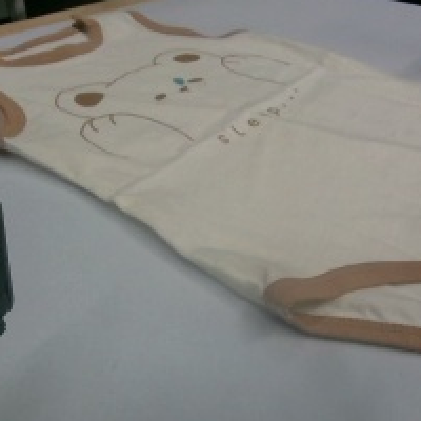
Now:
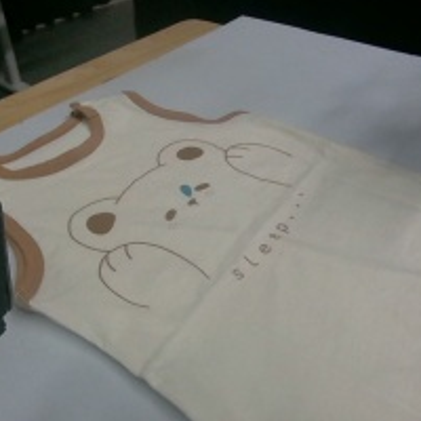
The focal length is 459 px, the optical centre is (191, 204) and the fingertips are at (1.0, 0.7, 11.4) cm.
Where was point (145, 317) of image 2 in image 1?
[122, 162]
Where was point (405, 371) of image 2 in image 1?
[390, 215]
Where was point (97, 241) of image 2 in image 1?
[83, 110]
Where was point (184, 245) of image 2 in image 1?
[170, 117]
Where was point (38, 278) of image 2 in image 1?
[18, 130]
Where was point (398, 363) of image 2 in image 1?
[384, 209]
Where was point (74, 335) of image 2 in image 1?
[47, 172]
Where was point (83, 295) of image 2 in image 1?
[61, 144]
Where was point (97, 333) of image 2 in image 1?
[71, 168]
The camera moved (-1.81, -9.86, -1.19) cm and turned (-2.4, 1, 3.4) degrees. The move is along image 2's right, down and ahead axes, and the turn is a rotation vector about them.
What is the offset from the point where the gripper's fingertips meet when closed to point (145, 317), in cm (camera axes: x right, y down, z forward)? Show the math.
Same point in image 1: (122, 162)
Lens distortion: small
Without the rotation = (122, 162) rotated by (2.4, -1, -3.4) degrees = (110, 147)
Shift in y = 147 - 317 = -170 px
Pixels from centre = 147 - 204 = -57 px
Depth = (focal length * move down - pixels from centre * move ahead) / shift = (459 * (-9.86) - (-57) * (-1.19)) / (-170) = (-4525.74 - 67.83) / (-170) = -4593.57 / (-170) = 27.0 cm
Right of the camera = (x - centre x) * depth / focal length = (145 - 191) * 27.0 / 459 = -2.7 cm
Down from the camera = (y - centre y) * depth / focal length = (317 - 204) * 27.0 / 459 = 6.6 cm
Offset = (right, down, depth) - fingertips = (-2.7, 6.6, 27.0) - (1.0, 0.7, 11.4) = (-3.7, 5.9, 15.6) cm
Between the fingers? no
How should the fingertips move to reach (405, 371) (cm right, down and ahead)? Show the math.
Same point in image 1: (390, 215)
Lens distortion: small
Without the rotation = (390, 215) rotated by (2.4, -1, -3.4) degrees = (380, 184)
Shift in y = 184 - 371 = -187 px
Pixels from centre = 184 - 204 = -20 px
Depth = (focal length * move down - pixels from centre * move ahead) / shift = (459 * (-9.86) - (-20) * (-1.19)) / (-187) = (-4525.74 - 23.8) / (-187) = -4549.54 / (-187) = 24.3 cm
Right of the camera = (x - centre x) * depth / focal length = (405 - 191) * 24.3 / 459 = 11.3 cm
Down from the camera = (y - centre y) * depth / focal length = (371 - 204) * 24.3 / 459 = 8.8 cm
Offset = (right, down, depth) - fingertips = (11.3, 8.8, 24.3) - (1.0, 0.7, 11.4) = (10.3, 8.1, 12.9) cm
Between the fingers? no
